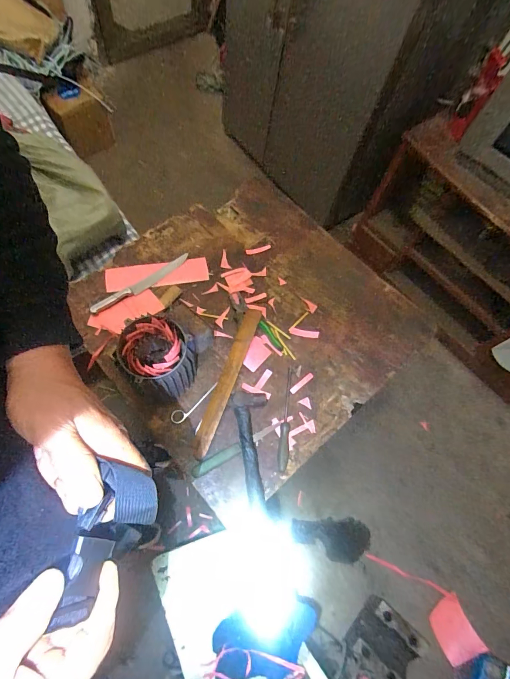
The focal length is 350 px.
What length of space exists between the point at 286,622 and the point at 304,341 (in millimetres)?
665

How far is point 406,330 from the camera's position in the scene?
36.88 inches

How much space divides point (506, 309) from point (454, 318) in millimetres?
181

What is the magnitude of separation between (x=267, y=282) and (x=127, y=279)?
37.6 centimetres

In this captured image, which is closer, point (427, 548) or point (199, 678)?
point (199, 678)

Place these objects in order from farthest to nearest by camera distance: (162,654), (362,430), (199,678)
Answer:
(362,430) > (162,654) > (199,678)

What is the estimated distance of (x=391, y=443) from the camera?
4.699ft

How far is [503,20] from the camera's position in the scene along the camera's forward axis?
1349mm

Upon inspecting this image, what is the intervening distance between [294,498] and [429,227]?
1178 mm

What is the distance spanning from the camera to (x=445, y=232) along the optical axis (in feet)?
4.737

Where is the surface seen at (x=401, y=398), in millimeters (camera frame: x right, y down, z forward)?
(592, 253, 1492)

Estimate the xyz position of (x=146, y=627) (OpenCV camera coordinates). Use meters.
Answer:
(-0.359, 0.952, 1.055)

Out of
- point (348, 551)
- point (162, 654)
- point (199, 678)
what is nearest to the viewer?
point (199, 678)

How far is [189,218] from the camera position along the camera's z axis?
102.3 centimetres

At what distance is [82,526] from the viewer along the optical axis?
0.228m

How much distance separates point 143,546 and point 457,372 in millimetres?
1431

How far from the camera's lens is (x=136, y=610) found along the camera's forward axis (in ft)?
3.547

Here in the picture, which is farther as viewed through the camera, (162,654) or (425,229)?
(425,229)

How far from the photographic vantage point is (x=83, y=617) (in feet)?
0.725

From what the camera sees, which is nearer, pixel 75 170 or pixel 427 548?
pixel 75 170

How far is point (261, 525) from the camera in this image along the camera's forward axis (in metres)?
0.904

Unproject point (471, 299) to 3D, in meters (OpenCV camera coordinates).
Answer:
(0.843, -0.146, 1.484)

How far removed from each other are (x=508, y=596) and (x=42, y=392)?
1700mm
